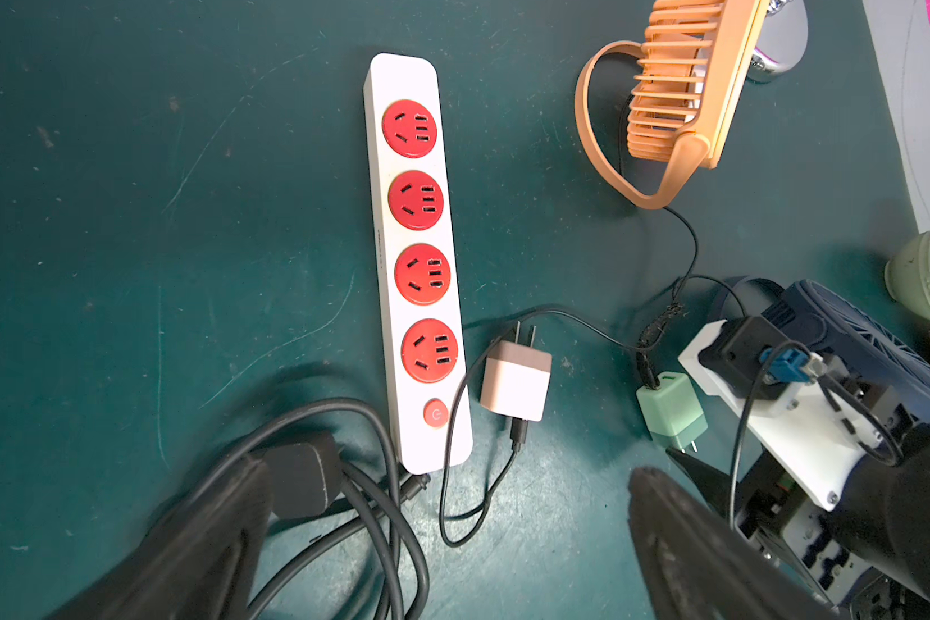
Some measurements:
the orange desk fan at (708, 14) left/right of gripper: right
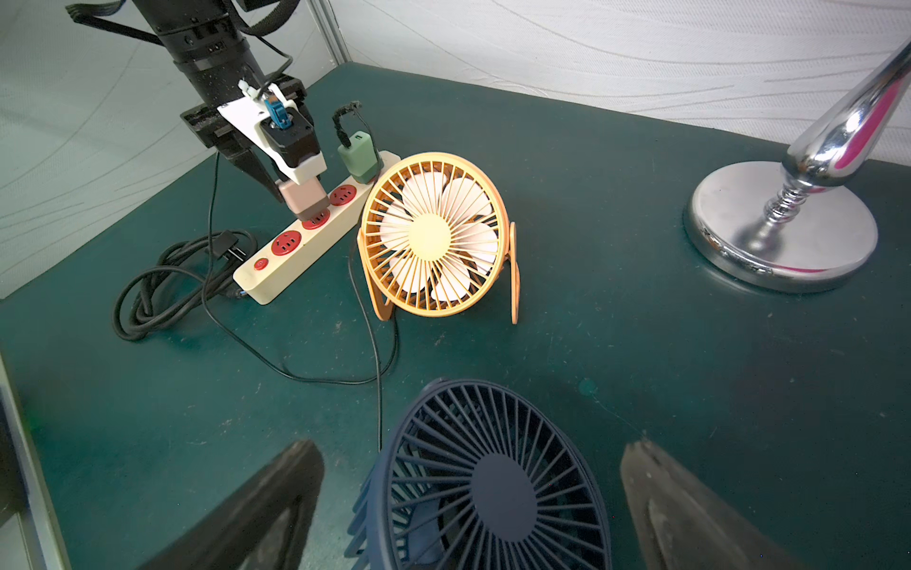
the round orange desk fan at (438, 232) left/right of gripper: left
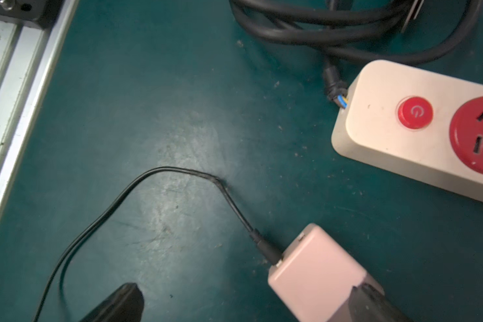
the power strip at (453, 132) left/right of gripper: right
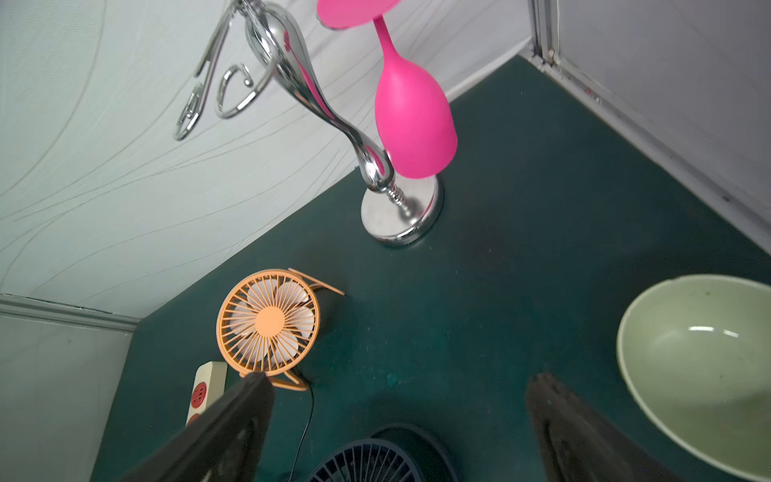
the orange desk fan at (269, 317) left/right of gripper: left
